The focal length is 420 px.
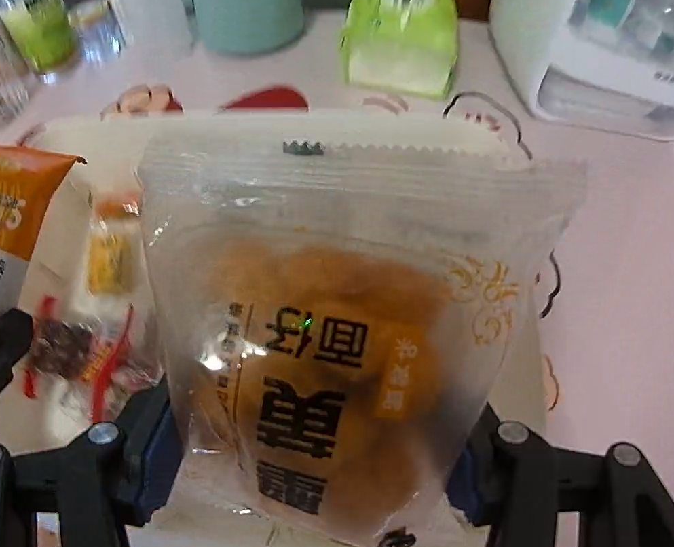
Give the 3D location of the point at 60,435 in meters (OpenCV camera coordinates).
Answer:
(-0.188, 0.117, 0.225)

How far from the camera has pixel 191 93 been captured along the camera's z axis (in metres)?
0.351

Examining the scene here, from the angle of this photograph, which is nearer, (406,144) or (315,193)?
(315,193)

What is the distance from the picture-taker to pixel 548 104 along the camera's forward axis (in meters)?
0.335

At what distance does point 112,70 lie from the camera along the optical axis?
1.207 feet

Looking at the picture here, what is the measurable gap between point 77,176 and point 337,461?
291 millimetres

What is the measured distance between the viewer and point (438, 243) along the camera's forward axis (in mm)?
86

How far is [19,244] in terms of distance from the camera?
114 mm

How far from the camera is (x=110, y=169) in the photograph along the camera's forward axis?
26.5 centimetres

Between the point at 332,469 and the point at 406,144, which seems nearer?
the point at 332,469

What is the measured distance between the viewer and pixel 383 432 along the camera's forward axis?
3.29 inches

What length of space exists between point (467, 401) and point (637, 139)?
44.6 centimetres

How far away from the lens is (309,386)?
3.29 inches

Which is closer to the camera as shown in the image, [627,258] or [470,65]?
[627,258]

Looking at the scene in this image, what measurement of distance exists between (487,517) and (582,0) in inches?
12.91

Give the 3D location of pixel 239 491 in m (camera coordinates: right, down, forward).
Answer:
(-0.024, 0.057, 0.095)

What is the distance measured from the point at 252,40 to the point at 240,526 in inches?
16.12
